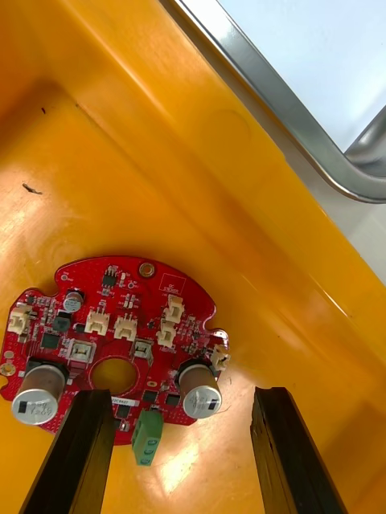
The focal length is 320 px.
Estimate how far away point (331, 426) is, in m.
0.171
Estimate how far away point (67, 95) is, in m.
0.122
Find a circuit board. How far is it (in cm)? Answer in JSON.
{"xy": [156, 320], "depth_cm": 12.9}
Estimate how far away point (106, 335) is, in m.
0.127
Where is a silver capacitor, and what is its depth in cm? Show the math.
Location: (39, 395)
Endpoints: (21, 385), (58, 403)
Span in pixels = √((58 − 21)² + (403 − 385)²) = 41 px
Actual span ≈ 1.5 cm
Depth = focal length × actual span ÷ span in pixels = 320 × 1.5 ÷ 41 = 11.7 cm
